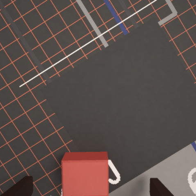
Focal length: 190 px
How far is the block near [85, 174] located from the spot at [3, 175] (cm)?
7.5 centimeters
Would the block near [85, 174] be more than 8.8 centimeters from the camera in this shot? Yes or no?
Yes
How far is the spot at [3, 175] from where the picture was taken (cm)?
15.9 centimeters
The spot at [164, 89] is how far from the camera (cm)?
15.6 centimeters
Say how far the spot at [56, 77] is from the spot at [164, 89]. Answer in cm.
9.1 centimeters
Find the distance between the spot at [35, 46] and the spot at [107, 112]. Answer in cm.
8.1 centimeters
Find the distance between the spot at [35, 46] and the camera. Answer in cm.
15.4 centimeters
